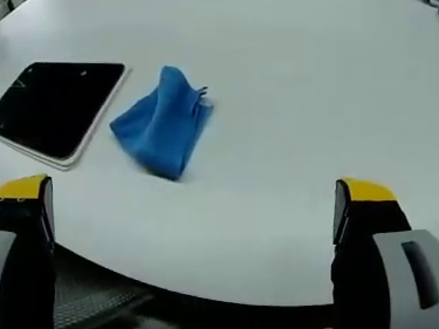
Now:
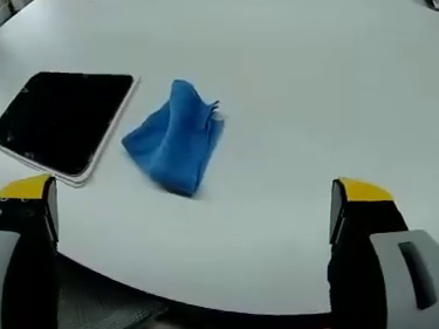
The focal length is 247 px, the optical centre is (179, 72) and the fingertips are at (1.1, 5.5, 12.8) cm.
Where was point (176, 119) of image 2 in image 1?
[163, 103]
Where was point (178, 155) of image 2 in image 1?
[164, 138]
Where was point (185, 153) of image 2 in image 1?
[171, 137]
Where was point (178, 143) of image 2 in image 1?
[164, 126]
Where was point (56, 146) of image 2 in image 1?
[47, 132]
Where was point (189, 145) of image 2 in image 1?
[175, 129]
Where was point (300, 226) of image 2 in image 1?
[290, 216]
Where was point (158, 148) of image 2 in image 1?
[144, 131]
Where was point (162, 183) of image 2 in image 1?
[147, 166]
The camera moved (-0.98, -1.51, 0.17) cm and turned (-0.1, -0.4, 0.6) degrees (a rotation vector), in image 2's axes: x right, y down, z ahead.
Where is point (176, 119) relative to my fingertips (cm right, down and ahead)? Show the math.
Match in image 1: (163, 103)
Lens distortion: small
Without the rotation = (163, 103) rotated by (0.1, 0.4, -0.6) degrees = (165, 103)
Parallax in y = 103 - 119 = -16 px
Pixels from centre = 103 - 72 = 31 px
Depth = (focal length * move down - pixels from centre * move ahead) / parallax = (247 * (-1.51) - 31 * 0.17) / (-16) = (-372.97 - 5.27) / (-16) = -378.24 / (-16) = 23.6 cm
Right of the camera = (x - centre x) * depth / focal length = (176 - 179) * 23.6 / 247 = -0.3 cm
Down from the camera = (y - centre y) * depth / focal length = (119 - 72) * 23.6 / 247 = 4.5 cm
Offset = (right, down, depth) - fingertips = (-0.3, 4.5, 23.6) - (1.1, 5.5, 12.8) = (-1.4, -1.0, 10.8) cm
Between the fingers? no
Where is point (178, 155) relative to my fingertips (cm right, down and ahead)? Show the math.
Match in image 1: (164, 138)
Lens distortion: too large to triangulate
Estimated depth: about 20.6 cm
Right of the camera: about -0.1 cm
Down from the camera: about 7.2 cm
Offset = (right, down, depth) - fingertips = (-0.1, 7.2, 20.6) - (1.1, 5.5, 12.8) = (-1.2, 1.7, 7.8) cm
Between the fingers? no
